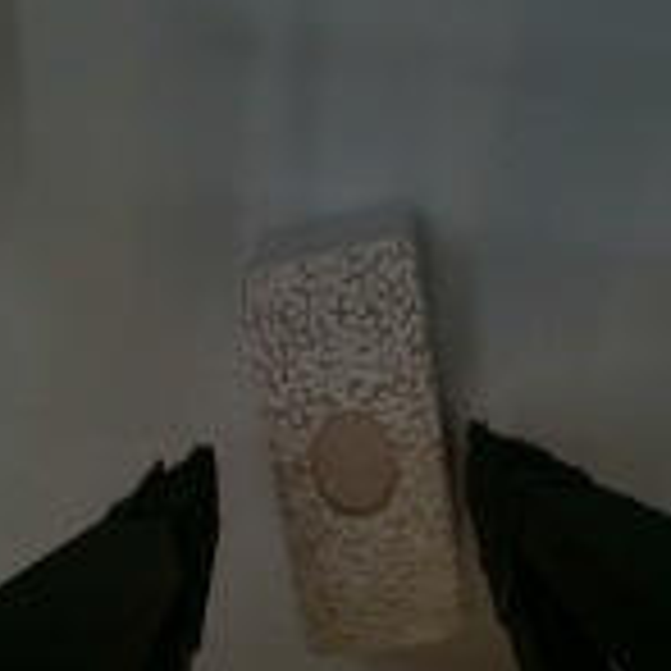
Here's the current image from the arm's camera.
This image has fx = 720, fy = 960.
How far back from the lens is pixel [143, 330] (mm)?
177 mm

Which one is more distant from the lens: pixel [111, 57] or pixel [75, 623]?
Pixel [111, 57]

Can you tell how far pixel [2, 34] is from the camera (mm)?
167 mm

How distant is pixel [111, 57] from pixel [143, 330] (mm)?
49 mm

Under 70 mm from the camera, pixel [376, 107]? (yes/no)
No

I'd like to know the distance between pixel [143, 193] and pixel [207, 66]. Measure in mm.
27 mm

